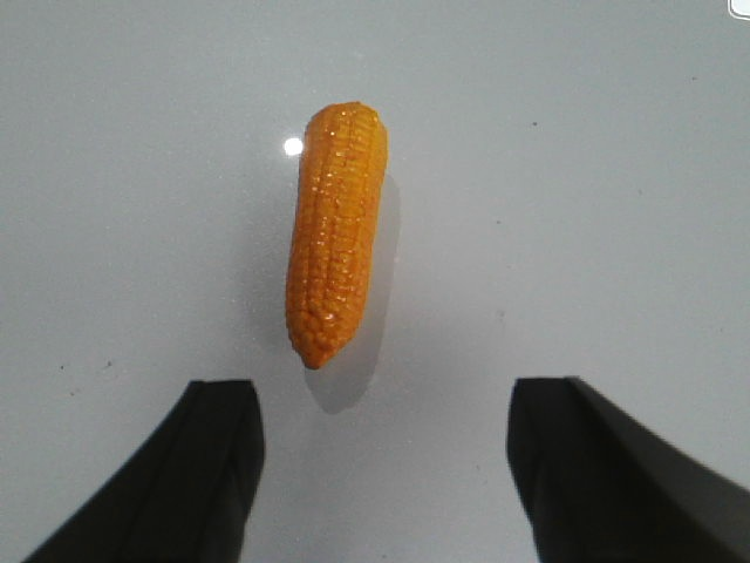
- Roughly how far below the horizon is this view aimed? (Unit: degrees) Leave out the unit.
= 71
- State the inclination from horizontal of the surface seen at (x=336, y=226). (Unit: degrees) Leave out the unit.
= 8
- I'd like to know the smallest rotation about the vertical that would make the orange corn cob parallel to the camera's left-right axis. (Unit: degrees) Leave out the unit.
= 84
